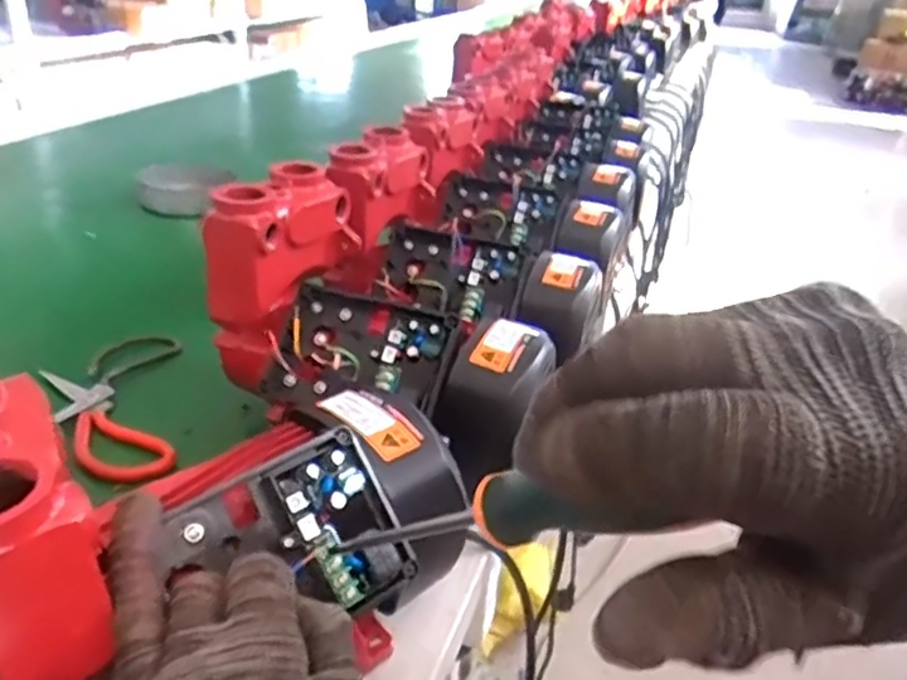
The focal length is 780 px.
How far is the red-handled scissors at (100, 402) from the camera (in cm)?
65.9
